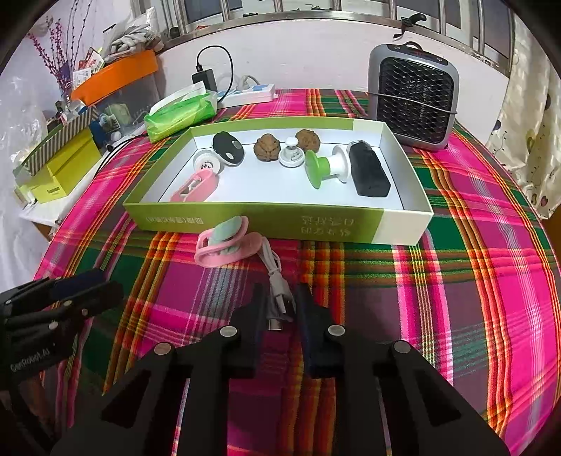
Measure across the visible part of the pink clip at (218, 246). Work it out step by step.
Physical span ~ 4.4 cm
Edges: (194, 256), (256, 232)
Span in the image = sqrt((256 - 194)**2 + (256 - 232)**2) = 66 px
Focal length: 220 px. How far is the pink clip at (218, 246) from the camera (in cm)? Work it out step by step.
Depth = focal length * physical span / span in the image = 220 * 4.4 / 66 = 14.7 cm
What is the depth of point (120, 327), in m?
0.12
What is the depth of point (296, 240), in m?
0.15
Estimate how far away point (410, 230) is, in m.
0.13
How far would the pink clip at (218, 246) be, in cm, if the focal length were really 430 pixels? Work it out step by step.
Depth = focal length * physical span / span in the image = 430 * 4.4 / 66 = 28.7 cm
